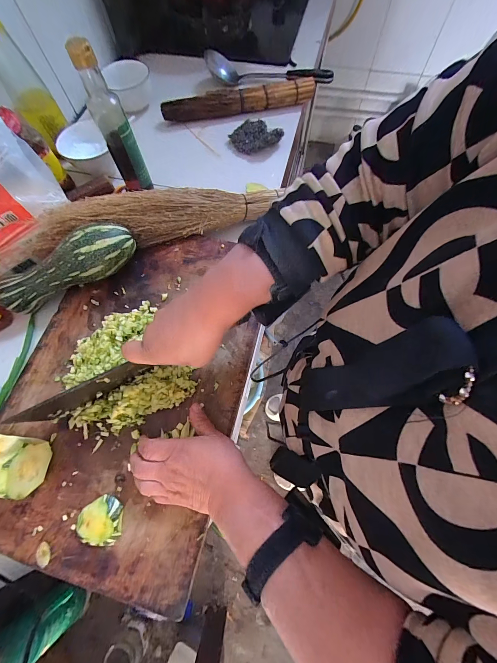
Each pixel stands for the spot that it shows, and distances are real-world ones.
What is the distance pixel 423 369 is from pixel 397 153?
15.1cm

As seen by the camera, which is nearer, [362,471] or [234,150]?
[362,471]

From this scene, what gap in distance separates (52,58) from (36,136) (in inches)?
9.38

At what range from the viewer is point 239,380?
1.273 feet

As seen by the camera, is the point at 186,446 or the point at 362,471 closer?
the point at 362,471

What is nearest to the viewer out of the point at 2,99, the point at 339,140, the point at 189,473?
the point at 189,473

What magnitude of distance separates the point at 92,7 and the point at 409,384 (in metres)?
0.946

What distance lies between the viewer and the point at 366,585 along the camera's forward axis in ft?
0.694

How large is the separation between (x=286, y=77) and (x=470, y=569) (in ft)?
2.914

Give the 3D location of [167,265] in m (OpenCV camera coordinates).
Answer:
(-0.132, -0.107, 0.458)

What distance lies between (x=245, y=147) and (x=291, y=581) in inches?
26.80

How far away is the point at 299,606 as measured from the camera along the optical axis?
0.207 meters

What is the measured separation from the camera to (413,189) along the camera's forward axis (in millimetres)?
195

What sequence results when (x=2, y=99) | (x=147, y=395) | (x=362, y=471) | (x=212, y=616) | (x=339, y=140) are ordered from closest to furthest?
(x=362, y=471)
(x=147, y=395)
(x=2, y=99)
(x=212, y=616)
(x=339, y=140)

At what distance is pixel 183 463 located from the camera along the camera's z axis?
303mm

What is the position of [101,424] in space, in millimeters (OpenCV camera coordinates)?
(-193, 122, 368)

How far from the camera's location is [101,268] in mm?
406

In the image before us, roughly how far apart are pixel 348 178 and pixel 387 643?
1.062 ft

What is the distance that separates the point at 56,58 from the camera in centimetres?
55.3

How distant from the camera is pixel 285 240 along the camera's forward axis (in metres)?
0.238

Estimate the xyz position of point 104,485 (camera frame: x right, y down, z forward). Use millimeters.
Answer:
(-175, 188, 341)

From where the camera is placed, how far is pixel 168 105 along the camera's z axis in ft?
1.925

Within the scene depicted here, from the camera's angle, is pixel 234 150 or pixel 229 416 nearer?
pixel 229 416
